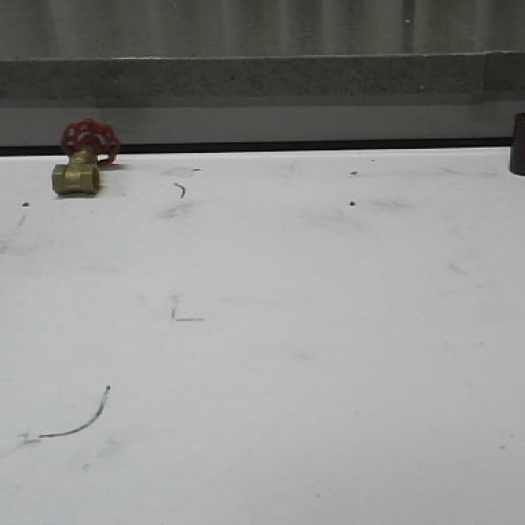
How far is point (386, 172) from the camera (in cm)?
61.2
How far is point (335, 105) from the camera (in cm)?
65.4
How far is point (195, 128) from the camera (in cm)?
65.9
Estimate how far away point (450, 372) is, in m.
0.357
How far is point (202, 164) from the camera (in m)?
0.633
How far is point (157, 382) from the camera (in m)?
0.353
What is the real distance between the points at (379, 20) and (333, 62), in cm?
67.1
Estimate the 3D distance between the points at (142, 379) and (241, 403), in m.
0.058
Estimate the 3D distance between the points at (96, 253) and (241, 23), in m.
0.859
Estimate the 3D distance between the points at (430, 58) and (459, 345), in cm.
32.4
